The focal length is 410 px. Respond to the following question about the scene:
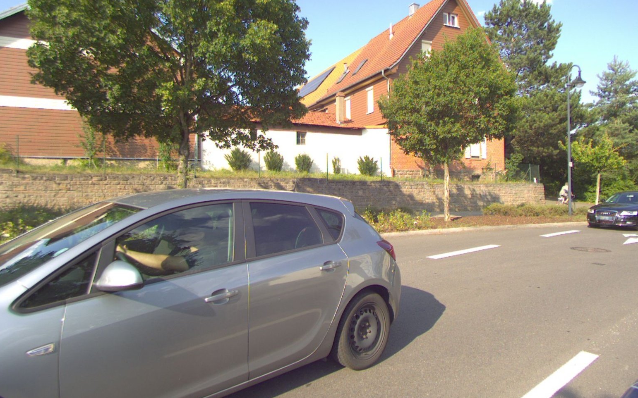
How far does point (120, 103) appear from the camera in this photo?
31.0 feet

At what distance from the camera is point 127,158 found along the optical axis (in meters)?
20.0

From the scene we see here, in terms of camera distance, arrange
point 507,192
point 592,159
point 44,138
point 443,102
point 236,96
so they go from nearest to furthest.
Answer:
point 236,96, point 443,102, point 44,138, point 592,159, point 507,192

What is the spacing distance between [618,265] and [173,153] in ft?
61.2

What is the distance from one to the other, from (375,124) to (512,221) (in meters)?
13.1

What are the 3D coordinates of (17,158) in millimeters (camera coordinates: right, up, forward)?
(-13403, 1768, 18086)

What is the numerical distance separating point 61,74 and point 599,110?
3841 cm

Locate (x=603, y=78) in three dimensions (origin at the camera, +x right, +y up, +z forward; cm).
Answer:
(2310, 945, 3332)

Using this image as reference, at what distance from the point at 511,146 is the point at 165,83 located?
1195 inches

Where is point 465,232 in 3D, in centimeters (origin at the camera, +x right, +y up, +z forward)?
(465, -102, 1317)

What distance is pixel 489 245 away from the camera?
34.2ft

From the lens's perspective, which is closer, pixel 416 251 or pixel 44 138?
pixel 416 251

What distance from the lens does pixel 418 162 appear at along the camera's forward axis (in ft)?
87.8

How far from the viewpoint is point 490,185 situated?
83.1 ft

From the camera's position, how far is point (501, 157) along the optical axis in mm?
29946

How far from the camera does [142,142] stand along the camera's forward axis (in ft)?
66.4

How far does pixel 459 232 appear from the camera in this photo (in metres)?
13.2

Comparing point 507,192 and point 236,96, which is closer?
point 236,96

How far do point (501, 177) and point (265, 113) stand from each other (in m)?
23.5

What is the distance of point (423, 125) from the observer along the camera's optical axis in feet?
51.4

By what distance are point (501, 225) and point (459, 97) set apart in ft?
15.3

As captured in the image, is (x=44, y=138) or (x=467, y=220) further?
(x=44, y=138)

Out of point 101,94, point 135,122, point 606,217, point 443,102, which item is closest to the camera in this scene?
point 101,94
